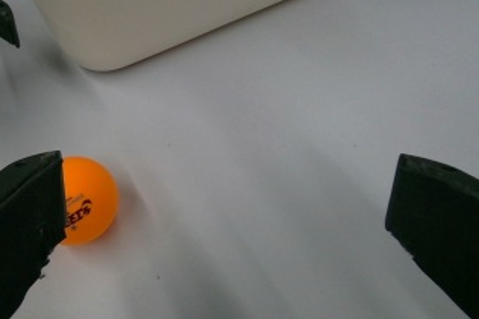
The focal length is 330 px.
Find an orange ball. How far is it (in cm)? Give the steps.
Pixel: (88, 181)
Endpoints: (90, 160), (90, 240)
Span in pixels = 240 - 160 = 80 px
Physical span ≈ 3.5 cm
Depth = focal length × physical span / span in pixels = 330 × 3.5 / 80 = 14.4 cm
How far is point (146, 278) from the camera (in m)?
0.149
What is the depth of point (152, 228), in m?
0.164
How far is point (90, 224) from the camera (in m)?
0.138
